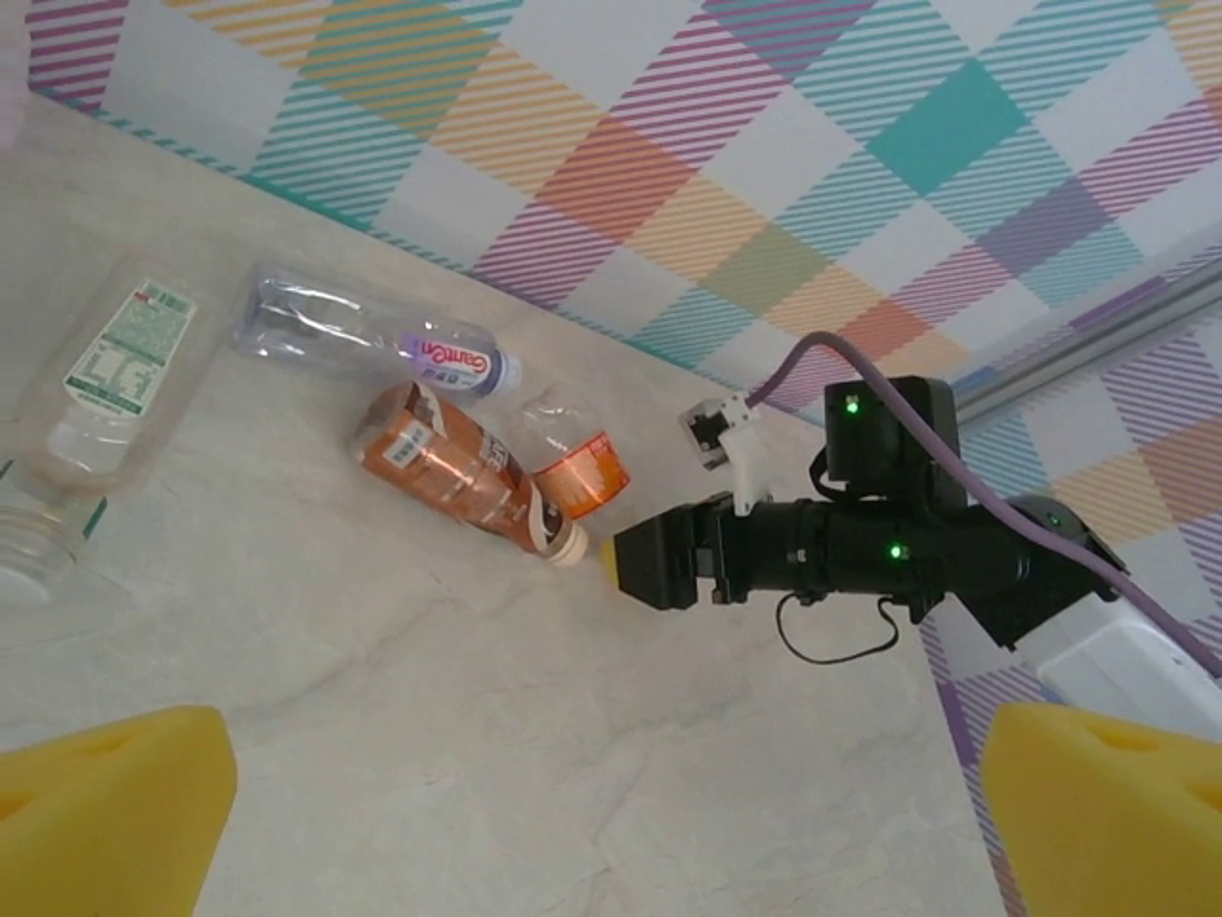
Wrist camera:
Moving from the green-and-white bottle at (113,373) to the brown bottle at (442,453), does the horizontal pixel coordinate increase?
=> yes
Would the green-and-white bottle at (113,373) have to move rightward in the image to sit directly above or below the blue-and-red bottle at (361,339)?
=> yes
